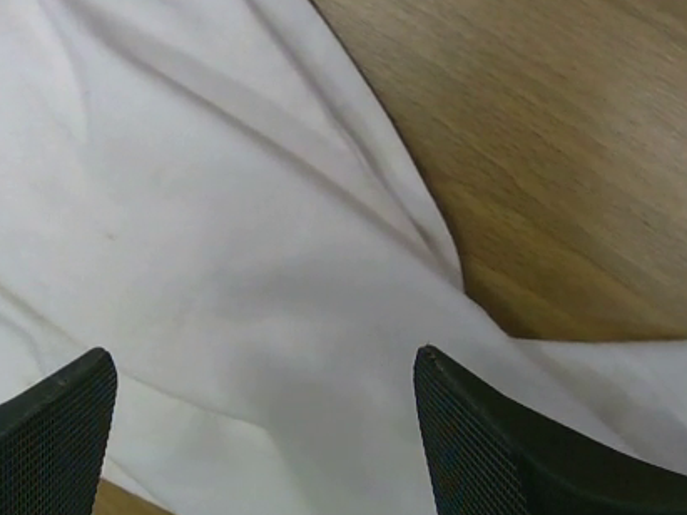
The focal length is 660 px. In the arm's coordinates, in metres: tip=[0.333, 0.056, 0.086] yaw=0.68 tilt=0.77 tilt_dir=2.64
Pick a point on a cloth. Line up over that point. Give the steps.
Cloth: at (57, 121)
Where the gripper would land: (338, 304)
Error right in the image ≈ -0.094 m
Error up in the image ≈ 0.060 m
Image right, in the arm's axes = (cos(yaw), sin(yaw)) = (cos(0.68), sin(0.68)) = (0.778, 0.629)
Image up, in the arm's axes = (-sin(yaw), cos(yaw)) = (-0.629, 0.778)
Move = error right · image right + error up · image up = -0.094 · (0.778, 0.629) + 0.060 · (-0.629, 0.778) = (-0.111, -0.012) m
New position = tip + move = (0.333, 0.056) + (-0.111, -0.012) = (0.222, 0.044) m
Distance to move = √((-0.111)² + (-0.012)²) = 0.112 m
Lined up before moving (within 0.02 m)? 0.112 ≥ 0.02, so no
